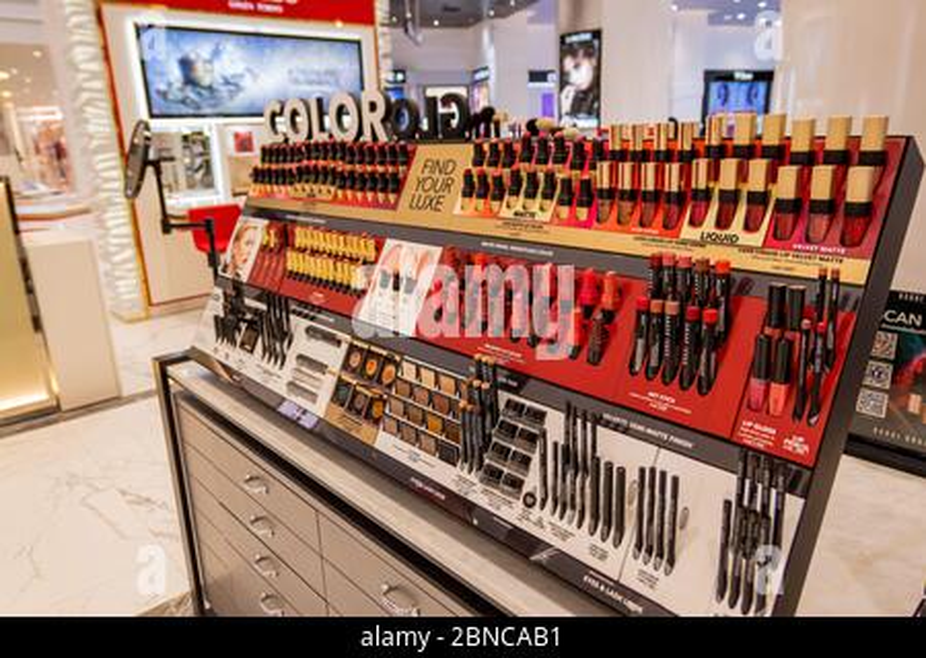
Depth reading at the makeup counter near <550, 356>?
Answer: 1.52 m
